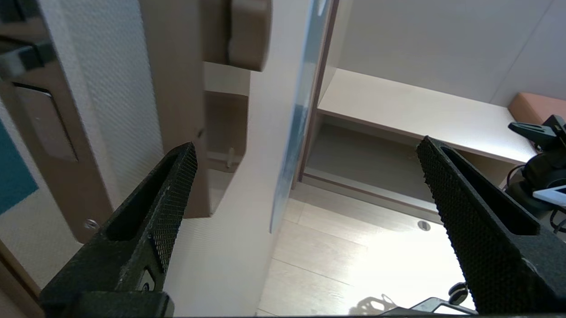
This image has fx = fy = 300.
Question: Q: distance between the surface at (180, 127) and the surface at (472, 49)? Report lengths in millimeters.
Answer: ~1506 millimeters

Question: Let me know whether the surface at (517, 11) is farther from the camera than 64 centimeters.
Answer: yes

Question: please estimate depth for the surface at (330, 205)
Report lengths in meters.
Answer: ~1.319 meters

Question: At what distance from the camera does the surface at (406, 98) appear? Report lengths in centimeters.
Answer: ~133.9 centimeters

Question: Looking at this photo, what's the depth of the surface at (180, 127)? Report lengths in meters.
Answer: ~0.134 meters

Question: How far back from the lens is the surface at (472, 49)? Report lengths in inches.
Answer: ~50.1 inches

